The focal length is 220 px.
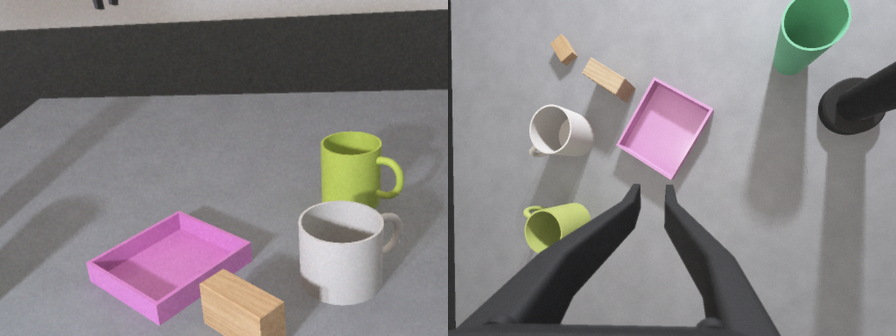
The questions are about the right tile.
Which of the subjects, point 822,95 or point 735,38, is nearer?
point 822,95

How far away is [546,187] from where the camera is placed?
0.496 m

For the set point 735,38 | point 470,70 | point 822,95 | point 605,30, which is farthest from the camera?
point 470,70

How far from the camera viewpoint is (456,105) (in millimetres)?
558

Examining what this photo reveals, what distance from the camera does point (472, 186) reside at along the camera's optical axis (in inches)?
21.39

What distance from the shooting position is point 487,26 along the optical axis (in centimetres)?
53.9

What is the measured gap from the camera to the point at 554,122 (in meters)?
0.461

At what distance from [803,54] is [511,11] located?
64.4cm

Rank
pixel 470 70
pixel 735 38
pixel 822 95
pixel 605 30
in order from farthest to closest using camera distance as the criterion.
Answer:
pixel 470 70 → pixel 605 30 → pixel 735 38 → pixel 822 95

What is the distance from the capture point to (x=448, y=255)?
57.71 inches

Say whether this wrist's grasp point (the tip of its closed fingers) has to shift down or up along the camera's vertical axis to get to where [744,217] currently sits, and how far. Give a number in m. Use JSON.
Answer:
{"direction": "down", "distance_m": 0.074}

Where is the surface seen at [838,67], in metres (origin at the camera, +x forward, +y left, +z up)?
(0.371, -0.281, 0.170)

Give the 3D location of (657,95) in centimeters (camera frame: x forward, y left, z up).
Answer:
(43.8, 2.9, 14.4)

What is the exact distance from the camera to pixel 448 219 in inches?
57.86

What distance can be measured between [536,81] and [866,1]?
654 millimetres

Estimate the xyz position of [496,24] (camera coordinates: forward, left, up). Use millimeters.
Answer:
(533, 426, 350)

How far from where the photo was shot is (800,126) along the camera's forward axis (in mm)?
383

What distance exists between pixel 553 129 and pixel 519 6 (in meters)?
0.323

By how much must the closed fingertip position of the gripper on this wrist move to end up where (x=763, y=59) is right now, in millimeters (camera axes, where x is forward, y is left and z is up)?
(270, -177, 213)

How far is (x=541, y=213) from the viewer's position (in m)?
0.419

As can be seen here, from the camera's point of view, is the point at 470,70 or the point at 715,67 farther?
the point at 470,70

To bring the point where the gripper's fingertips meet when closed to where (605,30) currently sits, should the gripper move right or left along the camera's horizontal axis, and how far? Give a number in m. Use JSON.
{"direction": "left", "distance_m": 0.132}

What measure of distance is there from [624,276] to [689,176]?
0.809 ft

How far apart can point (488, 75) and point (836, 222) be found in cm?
81.0

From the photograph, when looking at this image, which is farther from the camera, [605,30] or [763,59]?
[605,30]

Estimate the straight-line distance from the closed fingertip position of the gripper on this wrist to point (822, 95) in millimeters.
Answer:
392

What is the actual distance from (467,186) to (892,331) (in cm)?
90.9
